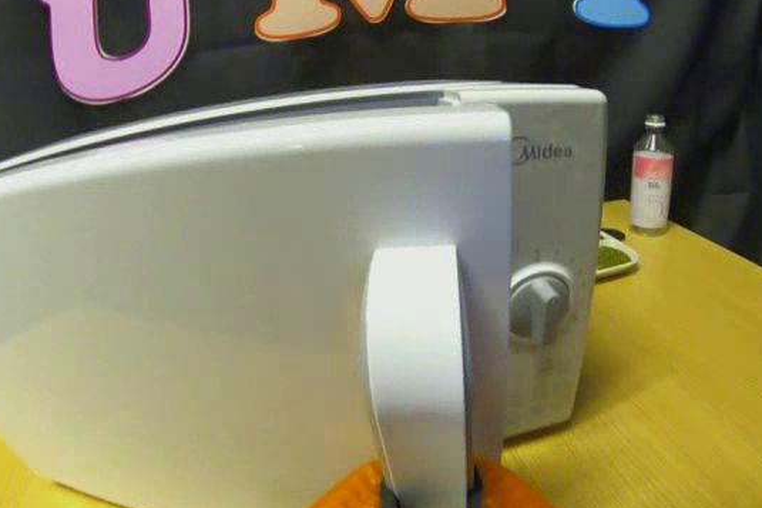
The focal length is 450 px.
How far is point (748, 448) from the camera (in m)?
0.238
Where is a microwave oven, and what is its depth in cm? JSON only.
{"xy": [557, 268], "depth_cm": 21.1}
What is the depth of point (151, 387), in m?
0.126
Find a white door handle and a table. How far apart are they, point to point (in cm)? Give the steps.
White door handle: at (413, 382), depth: about 9.0 cm
Table: at (738, 382), depth: about 30.5 cm
Gap in the image plane: about 26.7 cm
Depth gap = 30.5 - 9.0 = 21.5 cm
Straight-line distance = sqrt(gap in the image plane^2 + depth gap^2) = sqrt(26.7^2 + 21.5^2) = 34.3 cm
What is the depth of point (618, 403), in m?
0.307
